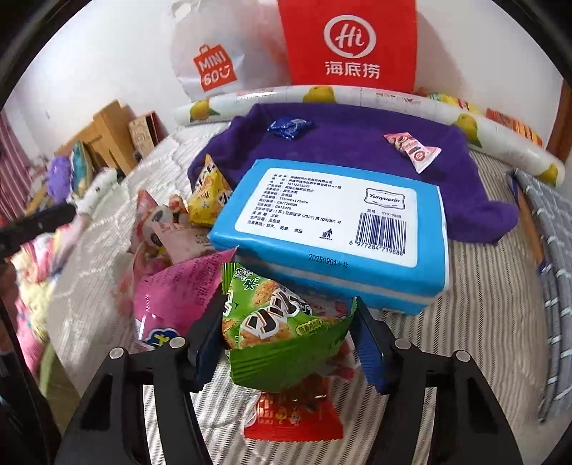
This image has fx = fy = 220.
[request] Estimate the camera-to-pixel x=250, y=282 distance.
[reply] 103 mm
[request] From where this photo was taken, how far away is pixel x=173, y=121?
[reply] 606 mm
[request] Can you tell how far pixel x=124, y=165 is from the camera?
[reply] 697 mm
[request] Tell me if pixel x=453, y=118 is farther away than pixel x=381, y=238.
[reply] yes
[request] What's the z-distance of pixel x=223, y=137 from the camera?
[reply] 266 mm
